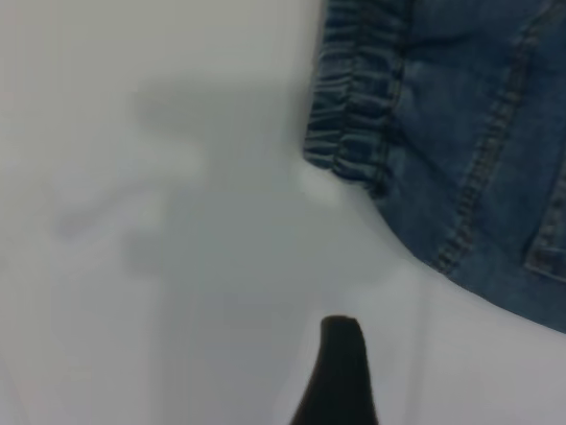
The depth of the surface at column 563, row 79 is 30.9 centimeters.
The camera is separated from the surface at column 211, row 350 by 31.8 centimeters.
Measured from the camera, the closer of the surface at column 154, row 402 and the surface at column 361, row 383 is the surface at column 361, row 383.
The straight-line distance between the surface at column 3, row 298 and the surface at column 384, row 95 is 20.5 centimeters.
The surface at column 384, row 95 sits 30.2 centimeters from the camera.
